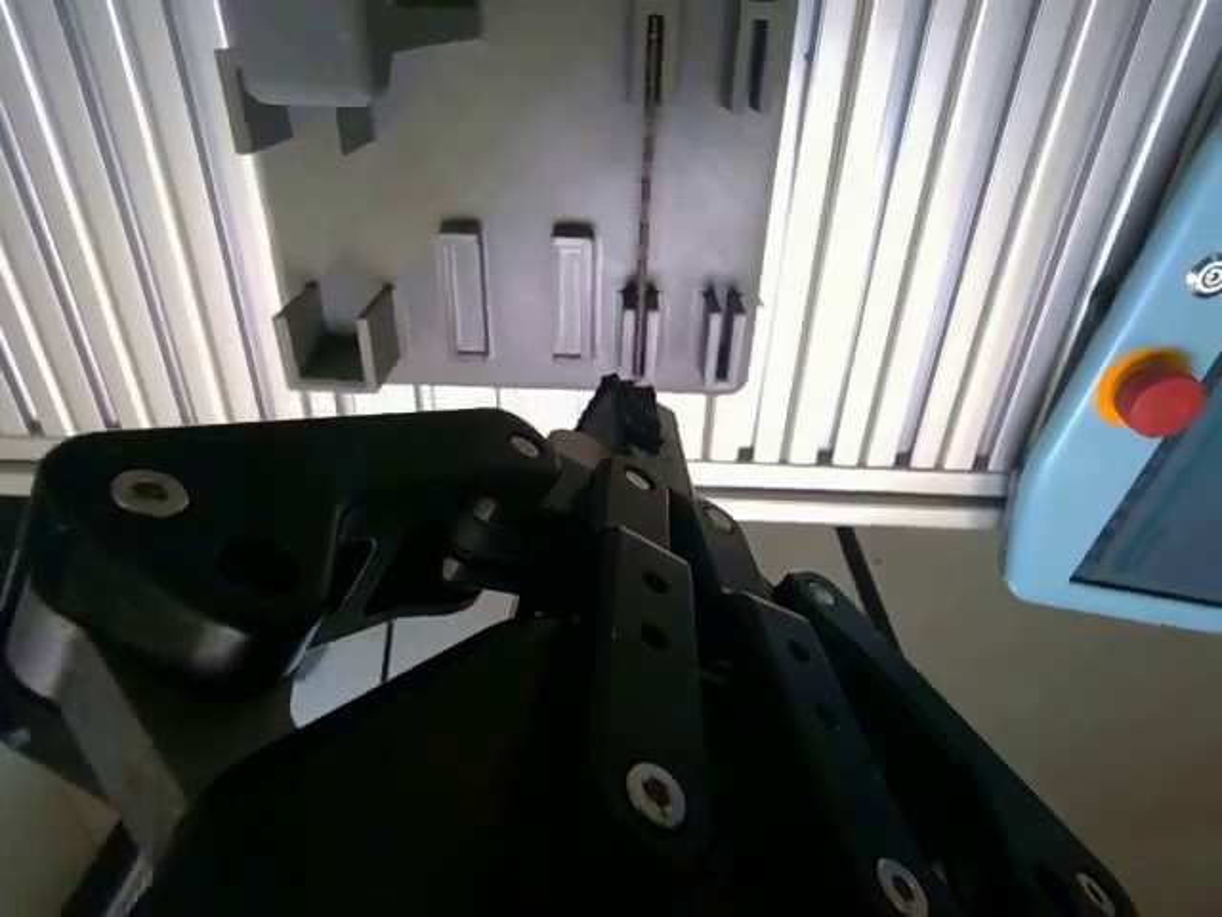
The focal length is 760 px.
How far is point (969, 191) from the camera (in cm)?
31.3
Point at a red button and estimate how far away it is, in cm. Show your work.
Position in the image: (1159, 400)
Opposite edges: (1132, 372), (1186, 426)
Size in pixels = sqrt((1186 - 1132)^2 + (426 - 372)^2) = 76 px
True size ≈ 3.0 cm
Depth = focal length * true size / size in pixels = 760 * 3.0 / 76 = 30.0 cm
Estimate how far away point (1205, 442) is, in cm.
33.5
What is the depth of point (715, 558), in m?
0.11
